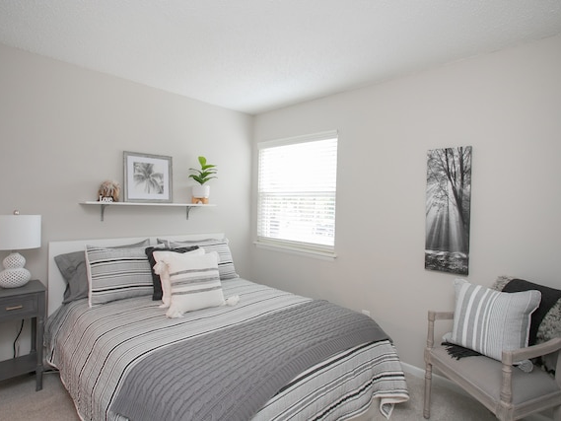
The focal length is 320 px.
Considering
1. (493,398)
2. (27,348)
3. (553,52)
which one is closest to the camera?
(493,398)

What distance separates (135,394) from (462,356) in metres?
1.86

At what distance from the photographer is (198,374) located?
57.9 inches

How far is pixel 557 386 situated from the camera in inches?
67.9

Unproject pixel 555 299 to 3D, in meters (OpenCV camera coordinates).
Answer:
(1.61, 0.52, 1.84)

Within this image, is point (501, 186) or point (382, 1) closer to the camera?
point (382, 1)

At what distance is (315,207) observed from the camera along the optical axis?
137 inches

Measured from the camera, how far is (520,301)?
6.05 ft

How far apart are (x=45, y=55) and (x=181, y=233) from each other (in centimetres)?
191

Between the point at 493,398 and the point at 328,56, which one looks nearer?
the point at 493,398

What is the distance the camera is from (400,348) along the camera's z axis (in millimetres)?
2805

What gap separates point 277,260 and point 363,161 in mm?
1569

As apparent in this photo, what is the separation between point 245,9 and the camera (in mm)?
1877

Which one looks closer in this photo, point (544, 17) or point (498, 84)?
point (544, 17)

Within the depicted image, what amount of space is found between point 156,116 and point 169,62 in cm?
76

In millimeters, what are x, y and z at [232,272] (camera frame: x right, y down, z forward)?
(-482, 624, 3256)

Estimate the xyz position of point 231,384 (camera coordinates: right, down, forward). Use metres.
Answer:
(-0.21, 0.76, 1.42)

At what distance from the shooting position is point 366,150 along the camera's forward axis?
3.01 metres

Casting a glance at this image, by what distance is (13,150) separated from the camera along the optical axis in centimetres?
252

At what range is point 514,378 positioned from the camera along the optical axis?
1737mm

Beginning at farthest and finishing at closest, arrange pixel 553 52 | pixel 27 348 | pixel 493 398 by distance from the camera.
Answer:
pixel 27 348, pixel 553 52, pixel 493 398

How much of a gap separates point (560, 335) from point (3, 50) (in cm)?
411

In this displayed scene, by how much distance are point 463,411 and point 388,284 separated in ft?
3.37
